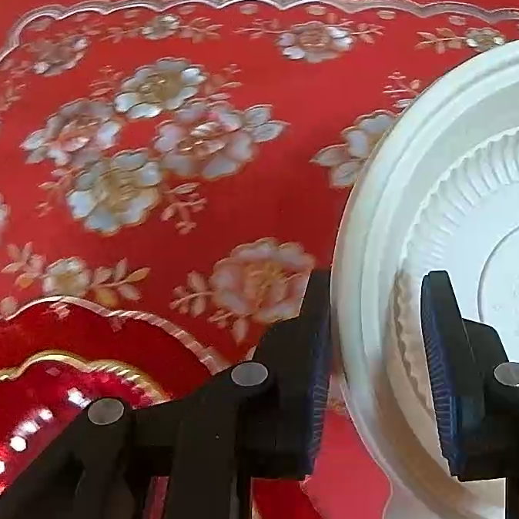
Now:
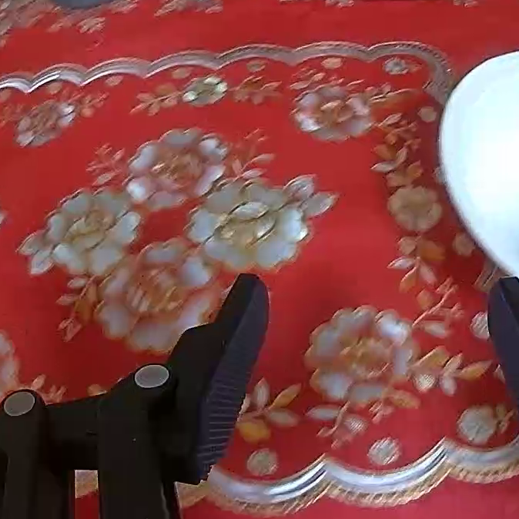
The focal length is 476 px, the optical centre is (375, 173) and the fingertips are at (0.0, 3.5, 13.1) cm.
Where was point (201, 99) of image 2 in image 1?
[482, 48]
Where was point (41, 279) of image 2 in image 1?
[345, 193]
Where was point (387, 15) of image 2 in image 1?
out of view
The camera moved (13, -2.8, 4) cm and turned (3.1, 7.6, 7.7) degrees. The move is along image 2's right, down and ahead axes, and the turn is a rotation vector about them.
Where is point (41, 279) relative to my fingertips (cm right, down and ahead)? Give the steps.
In image 1: (345, 193)
Lens distortion: too large to triangulate
Depth ≈ 20.0 cm
Right of the camera ≈ -17.6 cm
Down from the camera ≈ 5.6 cm
From the fingertips = (right, down, depth) - fingertips = (-17.6, 5.6, 20.0) - (0.0, 3.5, 13.1) = (-17.6, 2.1, 6.9) cm
Between the fingers? no
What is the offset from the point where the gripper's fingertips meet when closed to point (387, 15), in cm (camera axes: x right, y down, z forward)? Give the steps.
In image 1: out of view, so can't triangulate
Depth ≈ 34.7 cm
Right of the camera ≈ 0.9 cm
Down from the camera ≈ -12.0 cm
From the fingertips = (right, down, depth) - fingertips = (0.9, -12.0, 34.7) - (0.0, 3.5, 13.1) = (0.9, -15.5, 21.6) cm
Between the fingers? no
